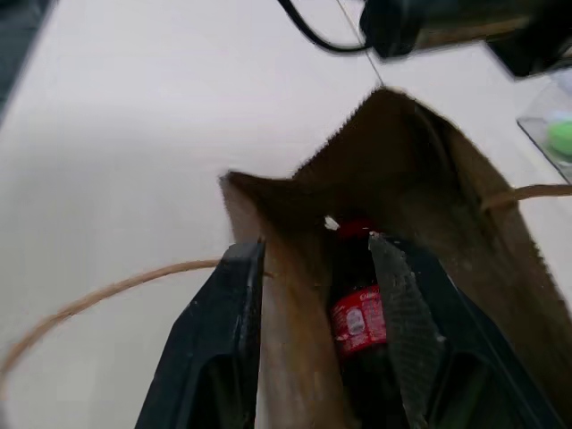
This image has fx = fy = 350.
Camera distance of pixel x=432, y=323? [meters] 0.062
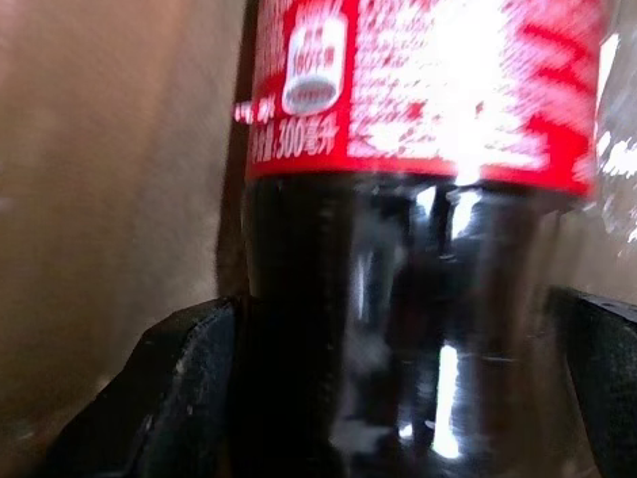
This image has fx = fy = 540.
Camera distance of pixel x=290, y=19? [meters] 0.079
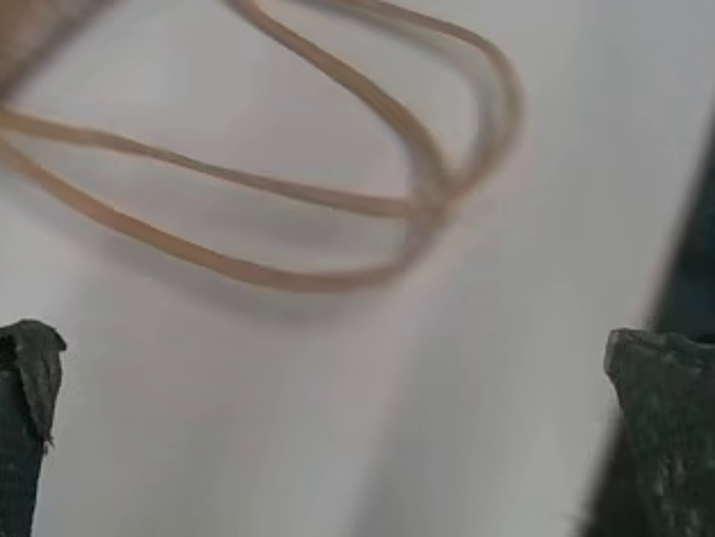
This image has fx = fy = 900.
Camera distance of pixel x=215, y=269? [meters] 0.179
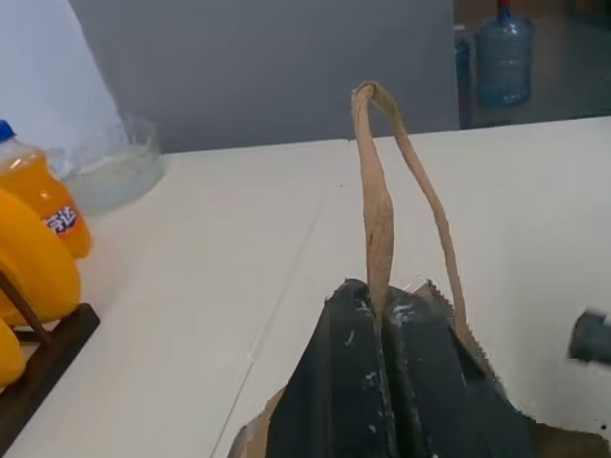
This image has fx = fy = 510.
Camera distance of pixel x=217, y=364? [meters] 0.388
